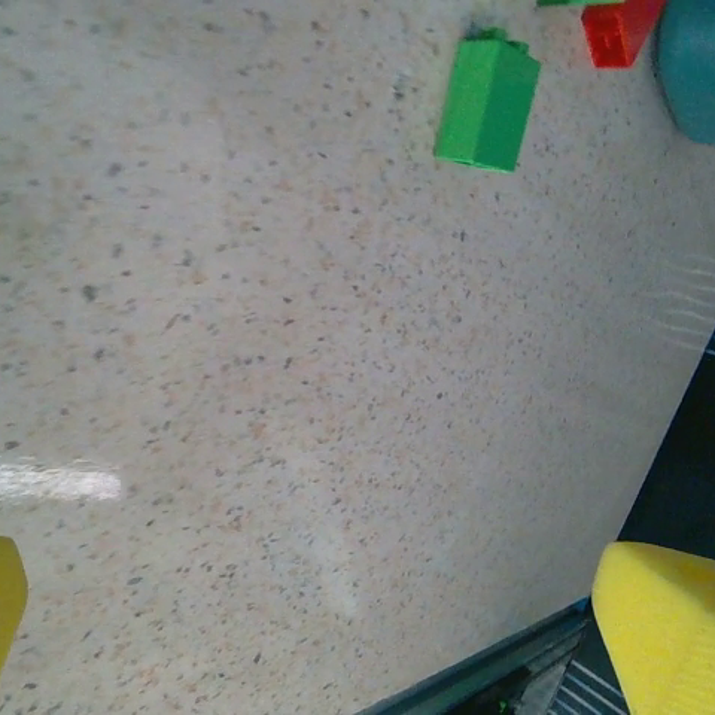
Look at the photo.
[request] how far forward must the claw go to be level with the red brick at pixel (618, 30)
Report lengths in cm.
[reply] 21.1
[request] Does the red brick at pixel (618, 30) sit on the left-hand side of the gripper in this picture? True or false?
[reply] False.
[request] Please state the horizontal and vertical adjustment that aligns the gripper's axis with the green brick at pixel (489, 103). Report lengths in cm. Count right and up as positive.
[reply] [+5.9, +6.1]
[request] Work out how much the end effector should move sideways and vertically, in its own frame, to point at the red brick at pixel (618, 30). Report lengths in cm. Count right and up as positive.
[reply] [+12.8, +8.5]
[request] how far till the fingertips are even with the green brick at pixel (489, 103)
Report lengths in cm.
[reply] 14.3
